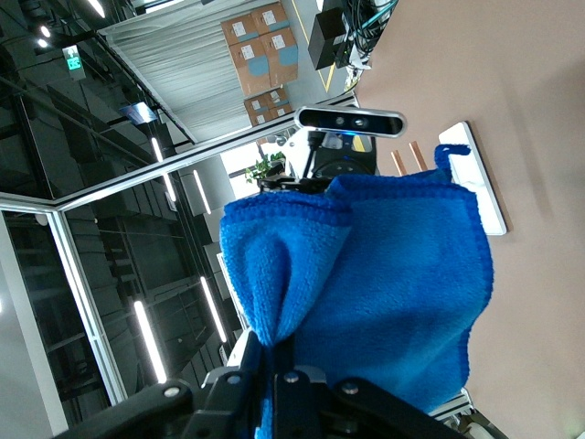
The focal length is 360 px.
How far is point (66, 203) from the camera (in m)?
1.114
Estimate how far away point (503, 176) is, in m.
0.620
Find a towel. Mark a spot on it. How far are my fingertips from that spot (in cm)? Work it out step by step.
Where the fingertips would meet: at (271, 349), depth: about 16.4 cm
Towel: at (370, 269), depth: about 15.0 cm
Forward = object depth - fingertip depth = 15.0 - 16.4 = -1.4 cm
Right of the fingertips: about 4.3 cm
Down from the fingertips: about -3.9 cm
Total distance = sqrt(forward^2 + right^2 + down^2) = sqrt((-1.4)^2 + 4.3^2 + (-3.9)^2) = 6.0 cm
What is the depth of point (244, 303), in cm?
14.1
